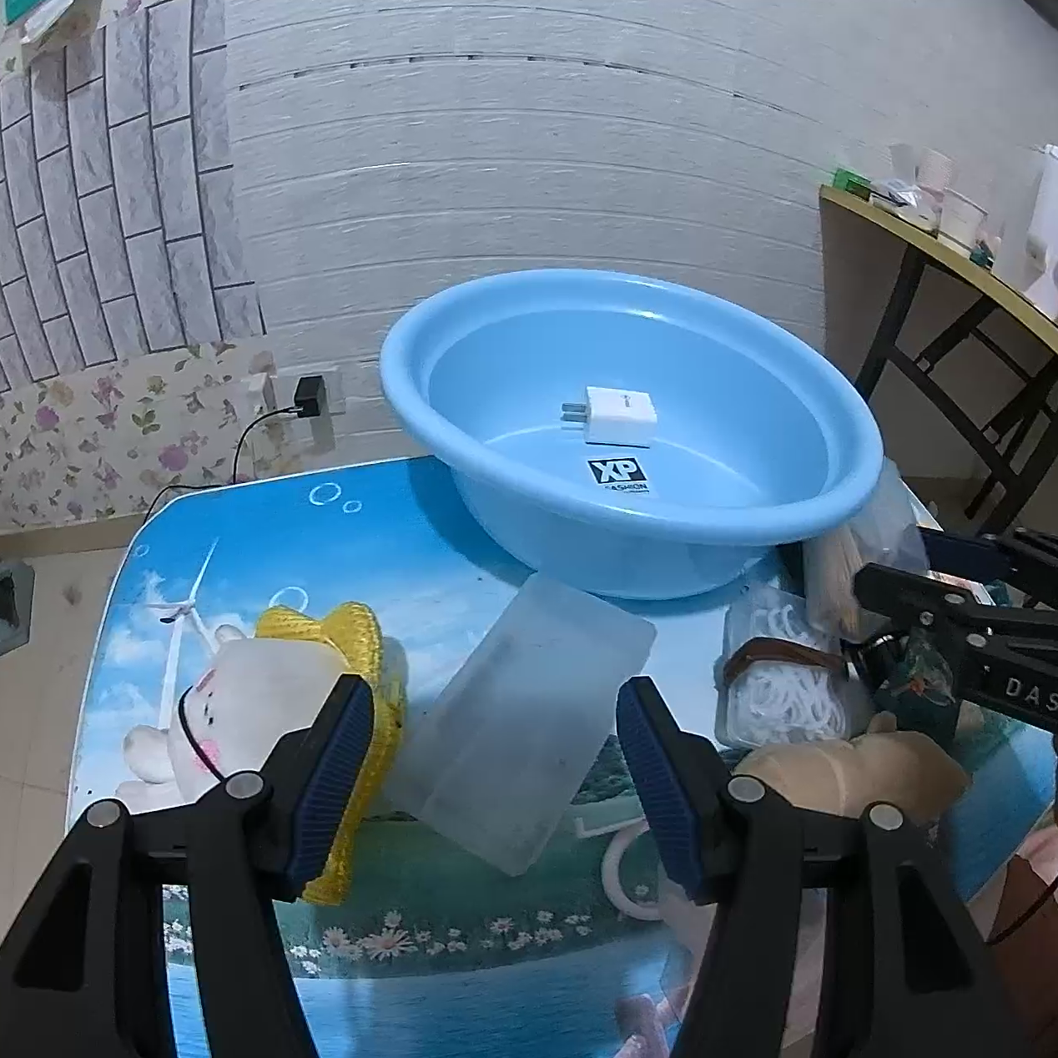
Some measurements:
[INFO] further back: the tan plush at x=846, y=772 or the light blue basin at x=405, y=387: light blue basin
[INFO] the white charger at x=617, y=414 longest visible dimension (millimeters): 63
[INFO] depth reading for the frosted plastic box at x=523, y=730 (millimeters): 202
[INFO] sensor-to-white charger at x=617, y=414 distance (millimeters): 309
